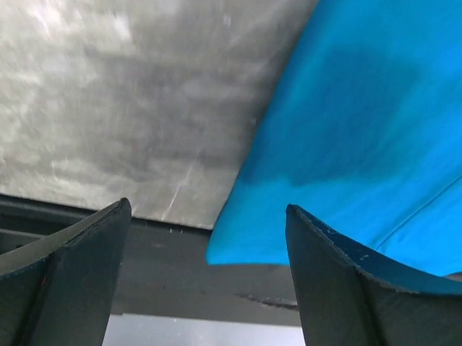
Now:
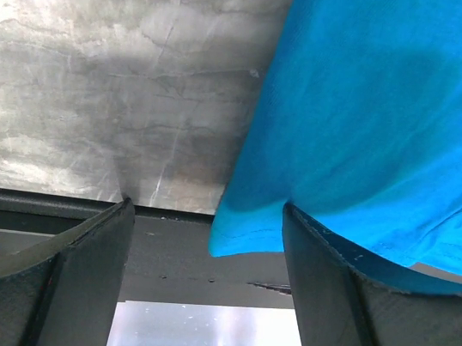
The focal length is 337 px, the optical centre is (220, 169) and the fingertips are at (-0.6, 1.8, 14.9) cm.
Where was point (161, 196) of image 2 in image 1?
[172, 211]
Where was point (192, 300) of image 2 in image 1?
[184, 314]
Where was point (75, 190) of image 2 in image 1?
[105, 204]
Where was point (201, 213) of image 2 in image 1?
[202, 228]
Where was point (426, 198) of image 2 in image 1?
[380, 211]
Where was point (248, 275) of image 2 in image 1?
[237, 286]
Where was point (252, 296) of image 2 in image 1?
[238, 309]
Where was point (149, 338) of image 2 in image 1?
out of view
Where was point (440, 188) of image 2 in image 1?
[392, 201]
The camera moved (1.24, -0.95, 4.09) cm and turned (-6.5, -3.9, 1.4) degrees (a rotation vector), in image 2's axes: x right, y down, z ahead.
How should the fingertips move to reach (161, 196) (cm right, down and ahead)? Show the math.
Same point in image 1: (172, 211)
Lens distortion: small
Without the rotation = (172, 211) rotated by (6.5, 3.9, -1.4) degrees = (196, 173)
Parallax in x = 196 - 161 = 35 px
Pixels from centre = 196 - 220 = -24 px
Depth = (focal length · move right - pixels from centre · move ahead) / parallax = (337 · 1.24 - (-24) · 4.09) / 35 = (417.88 - (-98.16)) / 35 = 516.04 / 35 = 14.7 cm
Right of the camera = (x - centre x) · depth / focal length = (161 - 220) · 14.7 / 337 = -2.6 cm
Down from the camera = (y - centre y) · depth / focal length = (196 - 169) · 14.7 / 337 = 1.2 cm
From the fingertips = (right, down, depth) - fingertips = (-2.6, 1.2, 14.7) - (-0.6, 1.8, 14.9) = (-2.0, -0.6, -0.2) cm
Is that point where the fingertips would close? maybe
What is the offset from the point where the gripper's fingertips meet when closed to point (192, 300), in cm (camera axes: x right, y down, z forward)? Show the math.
Same point in image 1: (184, 314)
Lens distortion: small
Without the rotation = (184, 314) rotated by (6.5, 3.9, -1.4) degrees = (211, 271)
Parallax in y = 271 - 300 = -29 px
Pixels from centre = 271 - 169 = 102 px
Depth = (focal length · move down - pixels from centre · move ahead) / parallax = (337 · (-0.95) - 102 · 4.09) / (-29) = (-320.15 - 417.18) / (-29) = -737.33 / (-29) = 25.4 cm
Right of the camera = (x - centre x) · depth / focal length = (192 - 220) · 25.4 / 337 = -2.1 cm
Down from the camera = (y - centre y) · depth / focal length = (300 - 169) · 25.4 / 337 = 9.9 cm
From the fingertips = (right, down, depth) - fingertips = (-2.1, 9.9, 25.4) - (-0.6, 1.8, 14.9) = (-1.5, 8.1, 10.5) cm
Is that point where the fingertips would close? no
